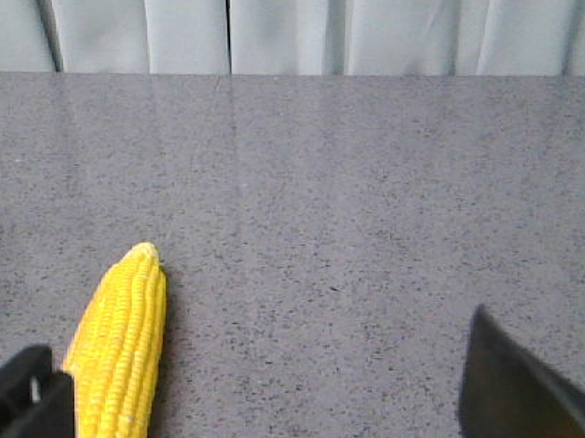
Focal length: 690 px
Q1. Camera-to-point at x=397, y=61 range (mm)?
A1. 746 mm.

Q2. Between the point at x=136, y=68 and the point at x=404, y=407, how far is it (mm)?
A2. 526 mm.

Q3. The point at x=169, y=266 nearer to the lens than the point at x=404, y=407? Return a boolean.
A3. False

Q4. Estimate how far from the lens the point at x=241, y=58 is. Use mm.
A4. 751 mm.

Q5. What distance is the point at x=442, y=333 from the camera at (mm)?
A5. 432 mm.

